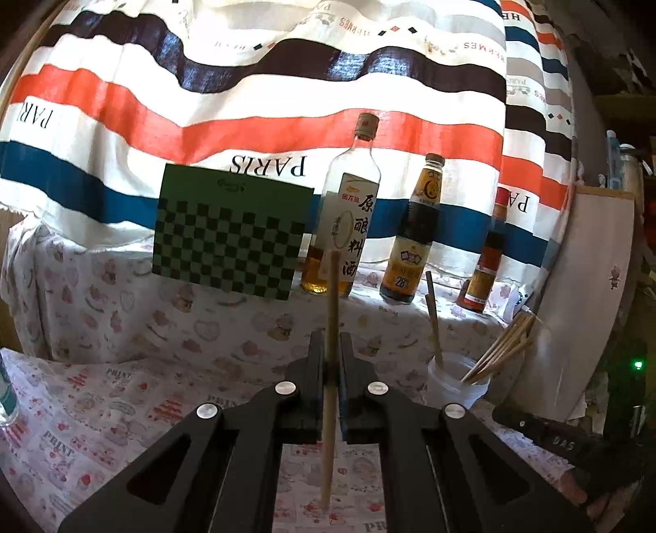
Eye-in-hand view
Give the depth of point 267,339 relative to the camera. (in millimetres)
318 millimetres
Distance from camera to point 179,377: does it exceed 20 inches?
No
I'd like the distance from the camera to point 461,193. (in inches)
13.3 inches
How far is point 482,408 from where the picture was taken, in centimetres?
36.5 centimetres
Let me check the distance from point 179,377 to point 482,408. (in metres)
0.524 metres
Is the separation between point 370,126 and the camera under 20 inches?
Yes
